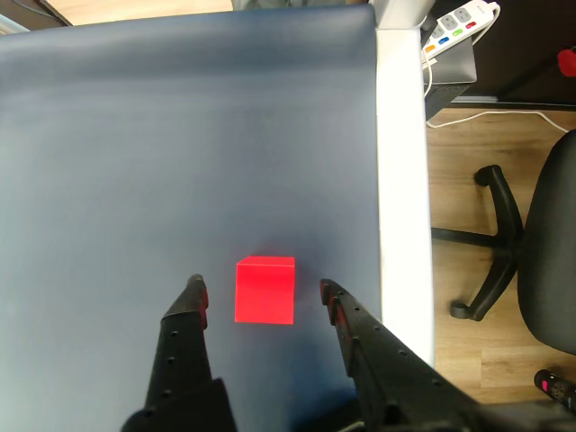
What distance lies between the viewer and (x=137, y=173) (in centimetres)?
19.0

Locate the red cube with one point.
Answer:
(264, 290)

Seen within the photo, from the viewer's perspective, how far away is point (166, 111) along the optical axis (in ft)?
0.62

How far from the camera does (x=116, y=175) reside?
191 millimetres

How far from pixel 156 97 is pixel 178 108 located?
0.02m

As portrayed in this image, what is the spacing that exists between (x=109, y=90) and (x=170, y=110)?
0.06m

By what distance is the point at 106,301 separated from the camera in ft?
0.61

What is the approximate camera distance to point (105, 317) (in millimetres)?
186

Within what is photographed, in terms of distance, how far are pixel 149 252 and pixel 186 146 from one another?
9.5 cm

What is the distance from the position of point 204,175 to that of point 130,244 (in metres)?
0.09

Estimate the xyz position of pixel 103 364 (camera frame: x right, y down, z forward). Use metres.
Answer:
(-0.149, 0.125, 0.184)

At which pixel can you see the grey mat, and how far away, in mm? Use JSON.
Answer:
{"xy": [179, 134], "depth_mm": 189}

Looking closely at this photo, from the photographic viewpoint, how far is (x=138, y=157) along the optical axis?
7.50 inches

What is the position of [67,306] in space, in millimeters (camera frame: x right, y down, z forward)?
(-183, 78, 188)

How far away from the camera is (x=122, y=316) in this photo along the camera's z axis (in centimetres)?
18.5

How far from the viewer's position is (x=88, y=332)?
0.19 m
